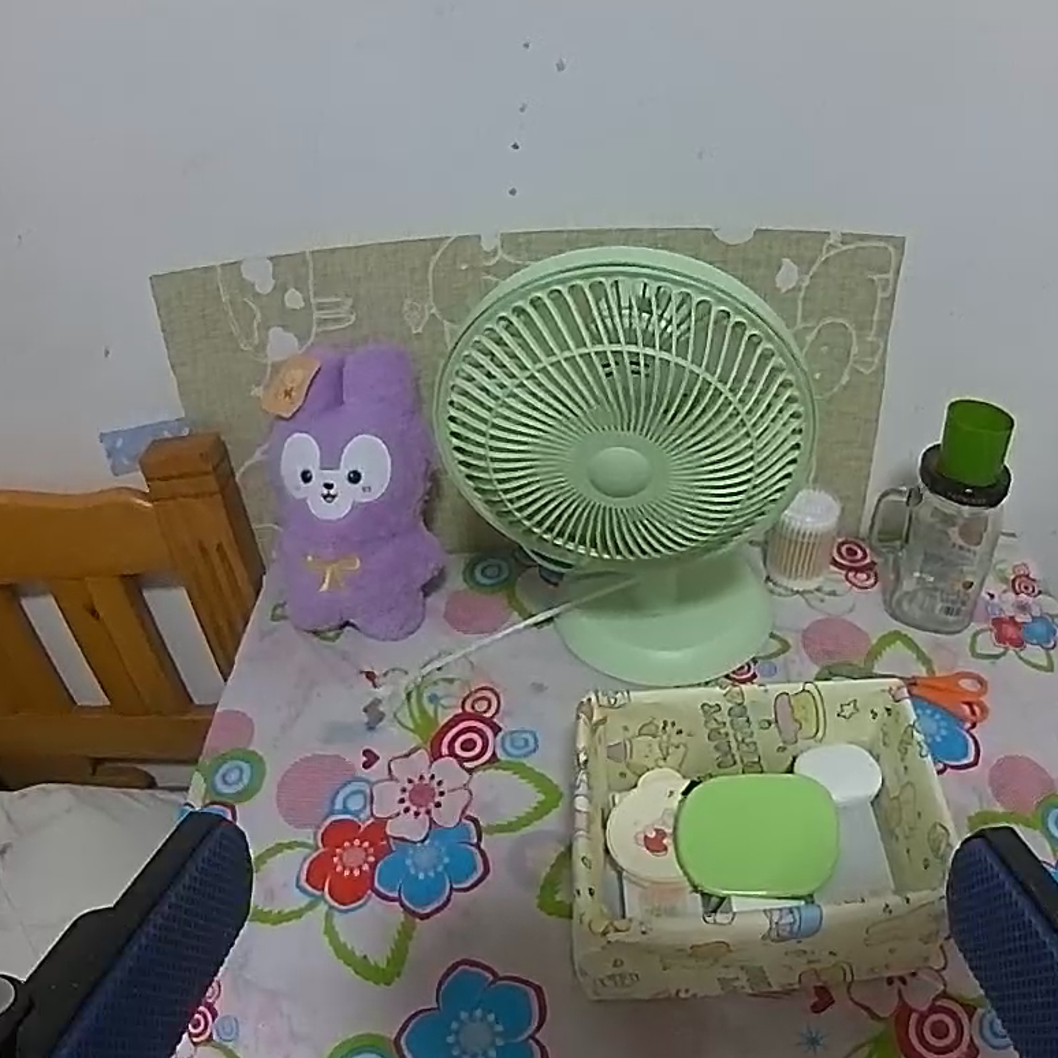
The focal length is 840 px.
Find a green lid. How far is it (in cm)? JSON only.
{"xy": [975, 435], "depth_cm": 54.5}
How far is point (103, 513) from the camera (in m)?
0.658
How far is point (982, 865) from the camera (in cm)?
9.9
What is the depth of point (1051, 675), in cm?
60.5
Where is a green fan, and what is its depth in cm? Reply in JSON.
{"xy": [625, 410], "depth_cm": 42.9}
